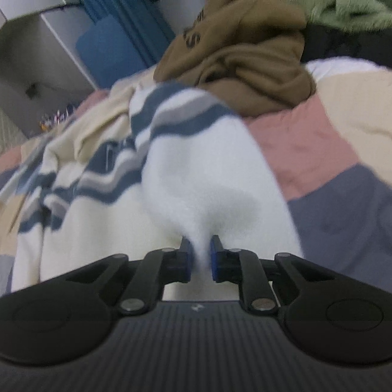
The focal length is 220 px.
Of the brown hoodie seen at <243, 60> and the point at <93, 313>, the one farther from the camera is the brown hoodie seen at <243, 60>.
Of the point at <123, 275> and the point at <141, 233>, the one farther from the camera is the point at <141, 233>.
Of the point at <318, 107> and the point at <102, 287>, the one farther from the camera is the point at <318, 107>.
Of the point at <52, 319> and the point at <103, 23>, the one farther from the camera is the point at <103, 23>.
The Euclidean distance from the brown hoodie seen at <243, 60> to the point at <141, 233> measures 32 cm.
The point at <103, 23> and the point at <52, 319> sit about 166 cm from each other.
